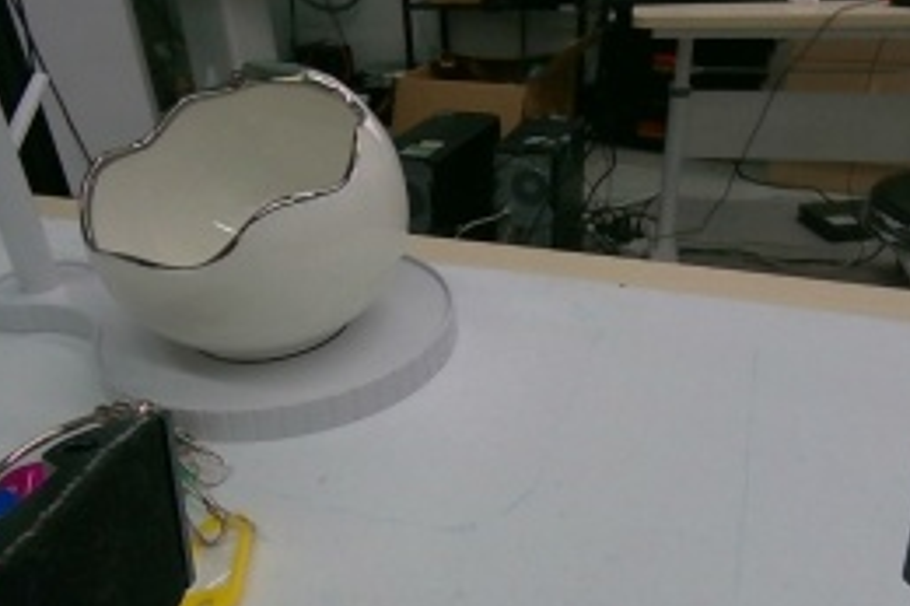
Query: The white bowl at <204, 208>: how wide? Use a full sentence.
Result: For the white bowl at <204, 208>, the width is 12 centimeters.
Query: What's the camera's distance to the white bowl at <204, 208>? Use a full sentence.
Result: The distance from the camera to the white bowl at <204, 208> is 36 centimeters.
